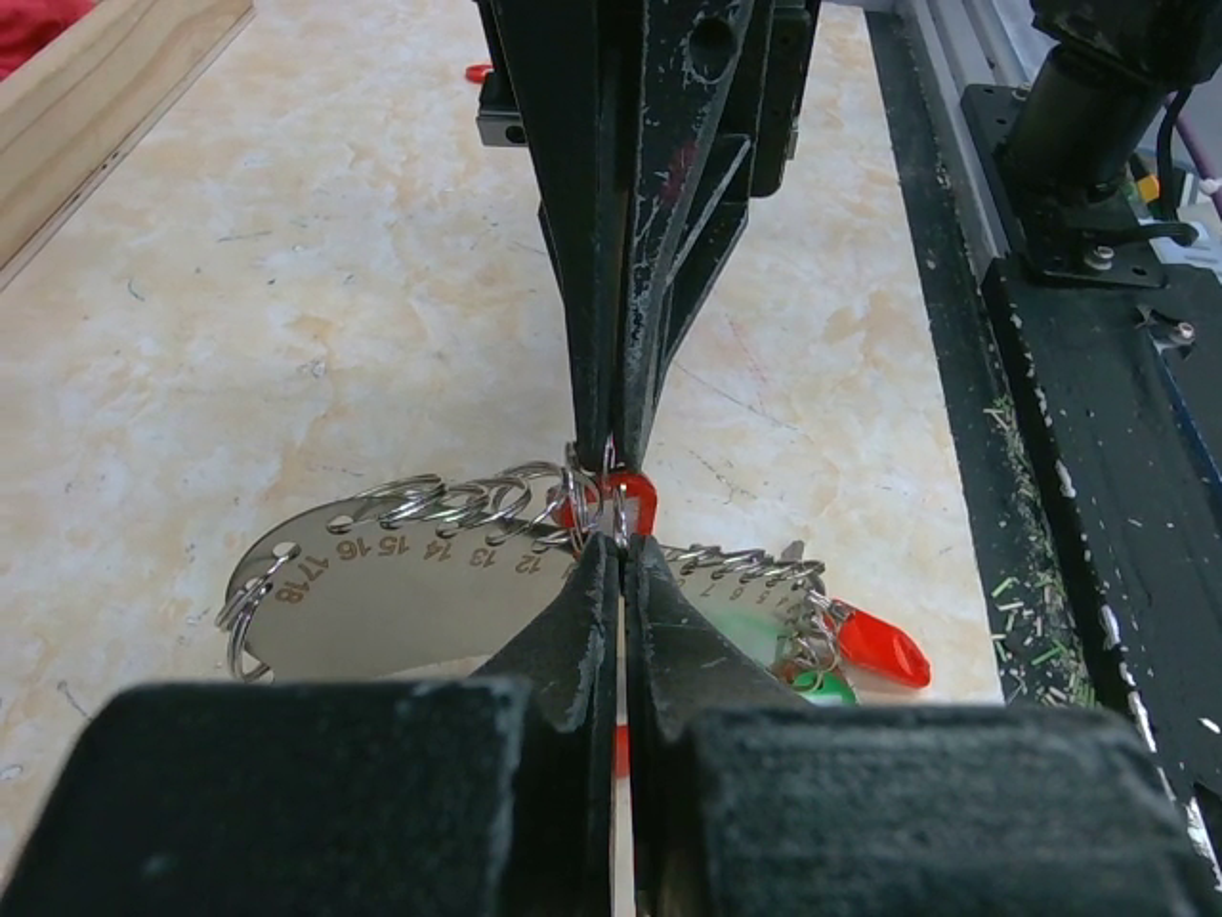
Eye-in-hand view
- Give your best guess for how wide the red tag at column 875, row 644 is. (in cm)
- 1.6 cm
